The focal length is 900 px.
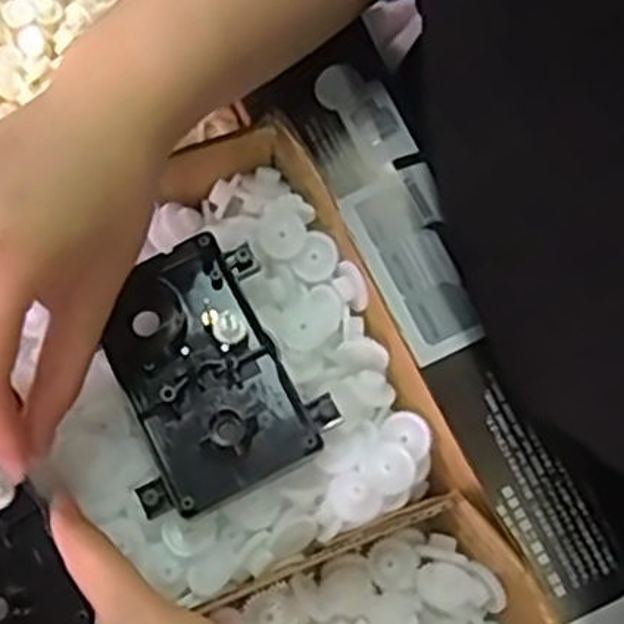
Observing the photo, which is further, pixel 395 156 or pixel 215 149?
pixel 395 156

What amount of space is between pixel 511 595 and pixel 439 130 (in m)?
0.239

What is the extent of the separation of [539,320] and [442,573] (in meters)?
0.160

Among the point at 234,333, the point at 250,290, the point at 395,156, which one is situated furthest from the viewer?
the point at 395,156

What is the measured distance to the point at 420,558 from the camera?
0.364m

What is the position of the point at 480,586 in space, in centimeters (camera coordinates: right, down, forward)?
(6.5, 10.7, 35.7)

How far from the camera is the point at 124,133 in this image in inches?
11.77

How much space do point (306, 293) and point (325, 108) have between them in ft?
0.350

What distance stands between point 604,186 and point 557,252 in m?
0.039

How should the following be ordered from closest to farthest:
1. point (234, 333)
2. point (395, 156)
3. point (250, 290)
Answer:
point (234, 333) < point (250, 290) < point (395, 156)

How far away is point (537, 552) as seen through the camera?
0.389 metres

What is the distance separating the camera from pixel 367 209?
42.4 centimetres

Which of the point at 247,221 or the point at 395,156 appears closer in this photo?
the point at 247,221

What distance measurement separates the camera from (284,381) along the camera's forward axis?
0.355m

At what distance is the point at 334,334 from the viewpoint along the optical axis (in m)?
0.371

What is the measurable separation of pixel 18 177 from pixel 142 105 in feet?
0.173

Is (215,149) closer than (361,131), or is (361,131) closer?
(215,149)

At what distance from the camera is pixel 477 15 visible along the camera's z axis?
0.457 metres

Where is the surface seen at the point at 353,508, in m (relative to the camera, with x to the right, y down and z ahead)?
(0.015, 0.075, 0.344)

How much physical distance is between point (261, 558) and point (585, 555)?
141mm

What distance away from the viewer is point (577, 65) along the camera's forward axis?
45.6 cm

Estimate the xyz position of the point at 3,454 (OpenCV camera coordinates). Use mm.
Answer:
(-102, 47, 290)

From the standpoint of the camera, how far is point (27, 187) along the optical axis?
10.84 inches
